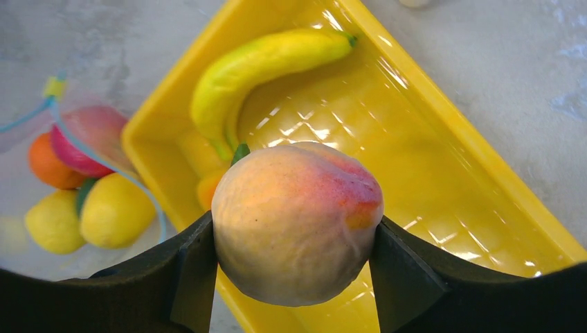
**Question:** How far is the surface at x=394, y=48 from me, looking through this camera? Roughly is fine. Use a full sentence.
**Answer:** Relative to the camera, the surface at x=394, y=48 sits at a depth of 20 centimetres.

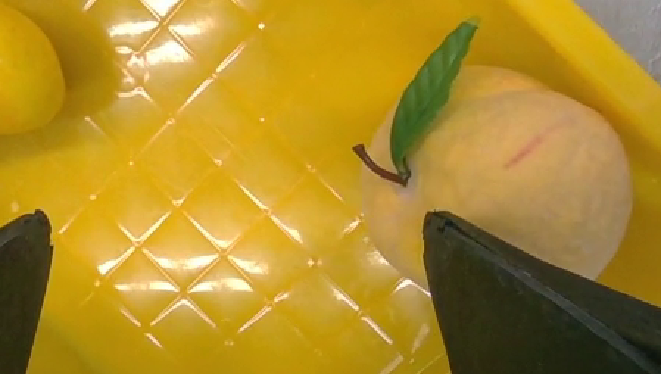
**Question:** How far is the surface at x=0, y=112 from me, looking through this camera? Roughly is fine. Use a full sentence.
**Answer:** Relative to the camera, the surface at x=0, y=112 sits at a depth of 21 centimetres.

